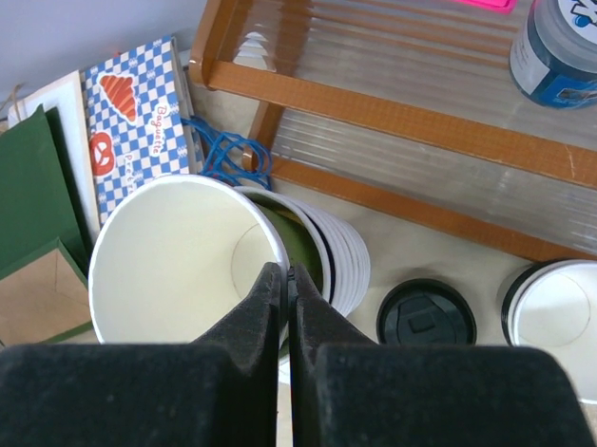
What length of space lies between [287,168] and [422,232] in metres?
0.148

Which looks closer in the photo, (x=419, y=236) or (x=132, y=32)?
(x=419, y=236)

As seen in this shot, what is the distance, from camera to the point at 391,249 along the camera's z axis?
1.358 feet

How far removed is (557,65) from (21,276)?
535 mm

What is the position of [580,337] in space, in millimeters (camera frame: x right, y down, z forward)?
(227, 92, 333)

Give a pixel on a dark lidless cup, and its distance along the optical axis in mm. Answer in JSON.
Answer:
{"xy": [591, 328], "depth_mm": 327}

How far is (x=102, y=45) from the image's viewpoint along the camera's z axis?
0.475 m

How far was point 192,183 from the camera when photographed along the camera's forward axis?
15.7 cm

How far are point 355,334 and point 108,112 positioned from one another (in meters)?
0.469

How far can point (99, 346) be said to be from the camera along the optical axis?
34mm

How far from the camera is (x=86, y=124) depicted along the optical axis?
0.478 meters

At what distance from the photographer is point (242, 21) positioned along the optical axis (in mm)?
309

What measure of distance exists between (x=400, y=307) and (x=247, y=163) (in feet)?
0.669

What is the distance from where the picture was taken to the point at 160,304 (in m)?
0.187

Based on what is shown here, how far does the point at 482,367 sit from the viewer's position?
0.033m

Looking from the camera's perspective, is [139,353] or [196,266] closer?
[139,353]

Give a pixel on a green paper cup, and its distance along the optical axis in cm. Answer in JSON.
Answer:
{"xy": [168, 260], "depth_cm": 19.2}

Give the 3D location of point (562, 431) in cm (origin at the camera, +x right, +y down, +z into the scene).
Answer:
(1.9, 1.5, 3.0)

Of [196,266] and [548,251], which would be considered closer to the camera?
[196,266]
